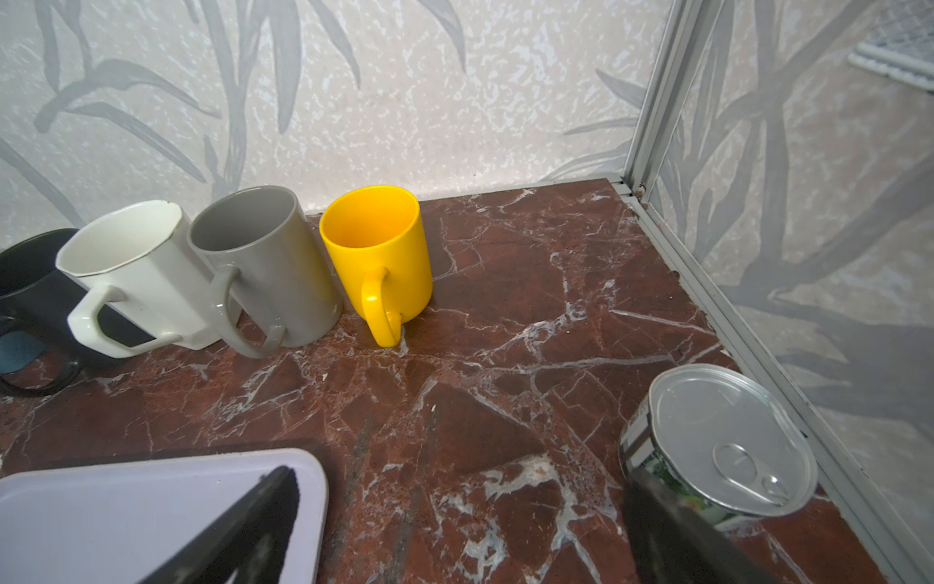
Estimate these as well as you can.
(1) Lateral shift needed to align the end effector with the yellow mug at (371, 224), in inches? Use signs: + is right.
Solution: -2.9
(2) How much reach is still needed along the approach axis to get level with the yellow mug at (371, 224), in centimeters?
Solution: 23.8
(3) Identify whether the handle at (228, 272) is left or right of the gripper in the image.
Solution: left
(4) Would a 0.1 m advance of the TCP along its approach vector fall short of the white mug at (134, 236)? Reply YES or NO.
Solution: YES
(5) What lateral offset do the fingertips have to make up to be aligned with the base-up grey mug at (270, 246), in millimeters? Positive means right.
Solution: -130
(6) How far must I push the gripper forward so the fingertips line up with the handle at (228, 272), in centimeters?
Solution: 15.1
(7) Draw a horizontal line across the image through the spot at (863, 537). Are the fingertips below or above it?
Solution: above
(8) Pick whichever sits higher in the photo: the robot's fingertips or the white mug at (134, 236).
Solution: the white mug at (134, 236)
